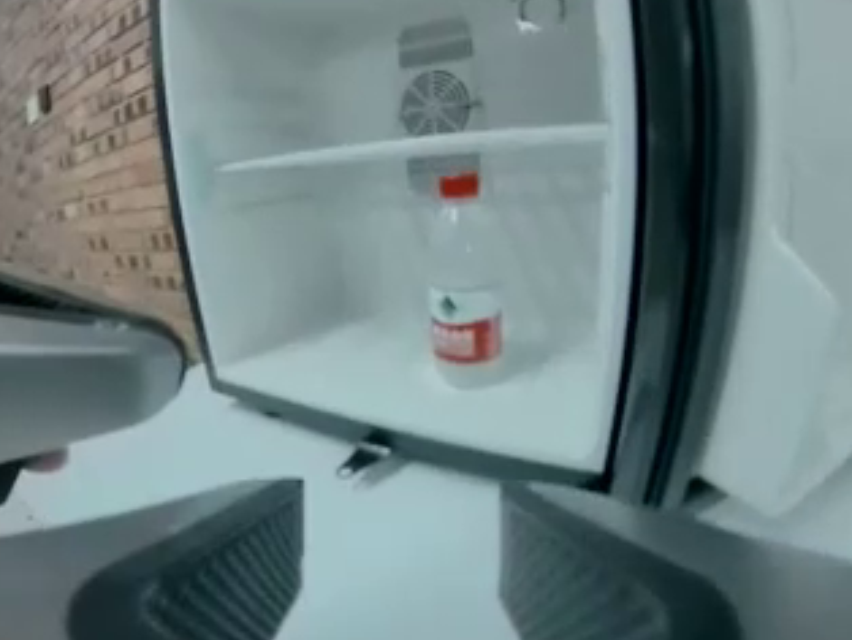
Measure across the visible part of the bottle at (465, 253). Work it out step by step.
True span ≈ 17.4 cm
Edges: (465, 174), (465, 386)
Span in pixels = 386 - 174 = 212 px
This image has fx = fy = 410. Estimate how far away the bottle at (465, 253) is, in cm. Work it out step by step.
Distance from the camera = focal length × true span / span in pixels = 410 × 17.4 / 212 = 33.7 cm
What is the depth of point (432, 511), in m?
0.293
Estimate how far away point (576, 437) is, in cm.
27.8
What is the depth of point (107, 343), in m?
0.083
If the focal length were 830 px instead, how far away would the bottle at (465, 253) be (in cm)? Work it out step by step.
Distance from the camera = focal length × true span / span in pixels = 830 × 17.4 / 212 = 68.1 cm
